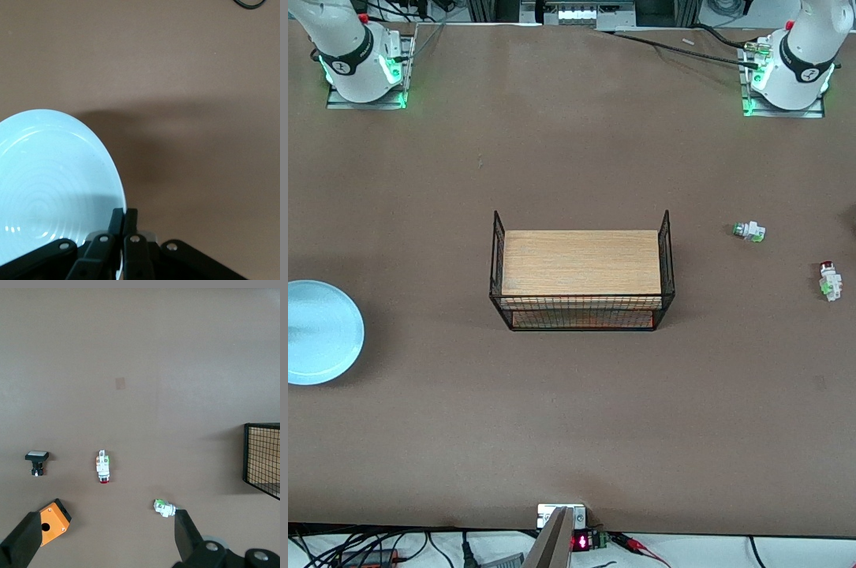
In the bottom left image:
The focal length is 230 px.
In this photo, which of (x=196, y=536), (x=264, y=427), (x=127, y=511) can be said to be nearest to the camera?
(x=196, y=536)

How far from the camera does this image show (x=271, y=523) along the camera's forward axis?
64.4 cm

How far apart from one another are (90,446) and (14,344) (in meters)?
0.322

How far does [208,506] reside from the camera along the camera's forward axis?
0.625 meters

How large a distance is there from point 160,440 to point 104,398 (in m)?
0.180

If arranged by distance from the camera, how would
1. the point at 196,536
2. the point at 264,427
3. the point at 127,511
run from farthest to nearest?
1. the point at 127,511
2. the point at 264,427
3. the point at 196,536

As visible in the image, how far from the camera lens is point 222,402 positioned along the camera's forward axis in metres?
0.609

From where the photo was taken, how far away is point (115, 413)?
58.6 centimetres

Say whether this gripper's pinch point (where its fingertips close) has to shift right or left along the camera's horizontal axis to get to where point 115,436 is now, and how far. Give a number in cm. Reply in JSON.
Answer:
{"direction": "left", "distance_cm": 4.2}

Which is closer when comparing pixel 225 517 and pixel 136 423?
pixel 136 423

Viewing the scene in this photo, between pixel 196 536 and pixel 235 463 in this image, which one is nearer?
pixel 196 536

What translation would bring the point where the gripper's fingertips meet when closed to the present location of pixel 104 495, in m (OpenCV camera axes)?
(-0.073, 0.116, 0.436)

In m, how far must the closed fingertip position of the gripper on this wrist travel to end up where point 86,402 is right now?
0.450

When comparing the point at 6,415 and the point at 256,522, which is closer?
the point at 6,415

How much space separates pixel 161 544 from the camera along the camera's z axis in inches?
24.42

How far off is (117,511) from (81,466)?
157 millimetres

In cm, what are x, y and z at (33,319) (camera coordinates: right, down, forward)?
(-26.8, -27.4, 55.0)

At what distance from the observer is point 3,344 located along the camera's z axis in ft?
1.795

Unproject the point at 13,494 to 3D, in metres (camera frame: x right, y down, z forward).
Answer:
(-0.337, 0.177, 0.575)

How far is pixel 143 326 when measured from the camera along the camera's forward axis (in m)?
0.576

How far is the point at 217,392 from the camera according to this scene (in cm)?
60.6

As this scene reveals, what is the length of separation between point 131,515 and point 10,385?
0.467m

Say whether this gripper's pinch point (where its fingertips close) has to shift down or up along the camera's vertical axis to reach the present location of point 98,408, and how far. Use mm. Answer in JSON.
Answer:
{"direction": "up", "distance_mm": 115}

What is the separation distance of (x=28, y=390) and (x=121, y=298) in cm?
33.3

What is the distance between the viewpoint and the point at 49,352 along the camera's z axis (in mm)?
559

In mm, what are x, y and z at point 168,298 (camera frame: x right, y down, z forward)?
(71, -328, 577)

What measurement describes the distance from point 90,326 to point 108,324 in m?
0.047
